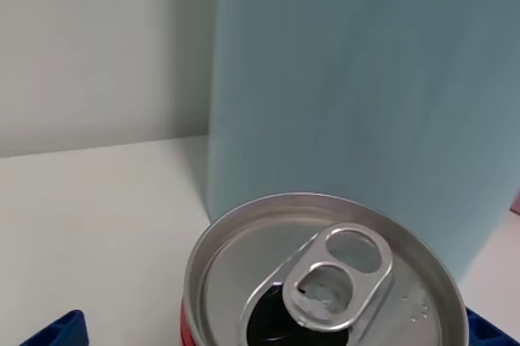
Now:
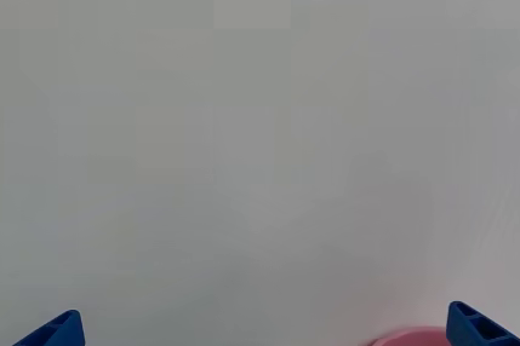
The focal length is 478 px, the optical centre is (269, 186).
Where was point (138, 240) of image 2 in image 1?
out of view
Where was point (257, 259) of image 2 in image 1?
out of view
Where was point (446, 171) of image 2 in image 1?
out of view
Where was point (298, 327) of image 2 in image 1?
out of view
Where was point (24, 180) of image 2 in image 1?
out of view
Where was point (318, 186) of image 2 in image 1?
out of view
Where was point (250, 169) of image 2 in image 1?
out of view
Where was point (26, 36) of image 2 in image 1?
out of view
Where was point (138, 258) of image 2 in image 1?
out of view
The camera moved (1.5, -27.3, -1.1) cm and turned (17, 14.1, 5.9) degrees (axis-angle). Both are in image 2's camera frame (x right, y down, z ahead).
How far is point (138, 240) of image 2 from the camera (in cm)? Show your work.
Match in image 1: out of view, so can't triangulate
Depth ≈ 19.0 cm
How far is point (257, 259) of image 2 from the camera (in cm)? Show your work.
Match in image 1: out of view, so can't triangulate
Depth ≈ 23.7 cm
